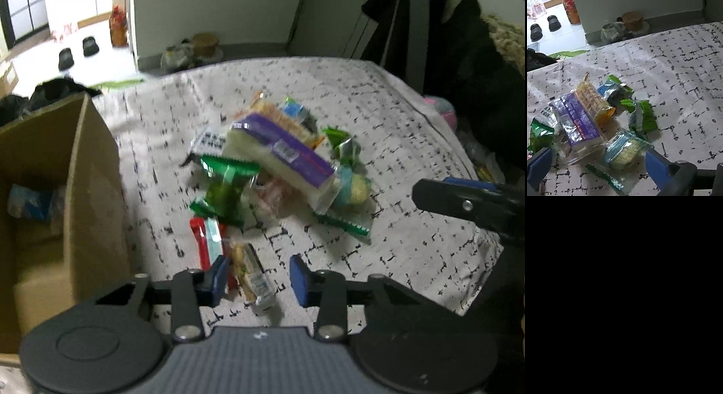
Need depth of the spot at pixel (634, 9) from the camera. (in cm) 132.6
Is it the spot at pixel (721, 27) or the patterned cloth @ (714, 98) that's farther from the camera? spot at pixel (721, 27)
I'd like the distance from the camera to the spot at pixel (722, 112). (in cm) 27.2
Which is farther from the spot the photo was taken from, the spot at pixel (623, 86) or the spot at pixel (655, 29)? spot at pixel (655, 29)
Which is farther out, the spot at pixel (655, 27) or the spot at pixel (680, 90)? spot at pixel (655, 27)
Distance between the spot at pixel (721, 27) and the patterned cloth @ (714, 98) please
(in cm) 24.0
Measure how far the spot at pixel (655, 27) and the spot at pixel (634, 9) are from each other. (in cm) 19.9
